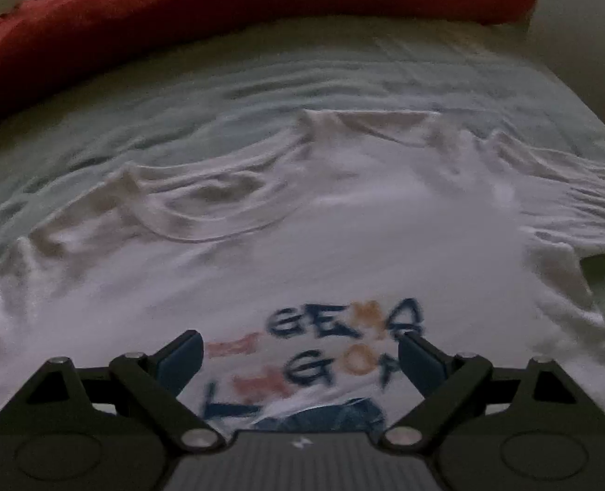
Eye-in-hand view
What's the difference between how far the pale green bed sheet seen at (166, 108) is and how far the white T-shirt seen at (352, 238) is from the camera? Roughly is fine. 9 centimeters
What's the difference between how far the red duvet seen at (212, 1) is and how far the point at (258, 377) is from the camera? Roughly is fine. 18 centimeters
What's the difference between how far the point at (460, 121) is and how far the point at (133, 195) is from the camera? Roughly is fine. 7 centimeters
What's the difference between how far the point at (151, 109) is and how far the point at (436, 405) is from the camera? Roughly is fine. 23 centimeters
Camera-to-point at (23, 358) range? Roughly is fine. 16 centimeters
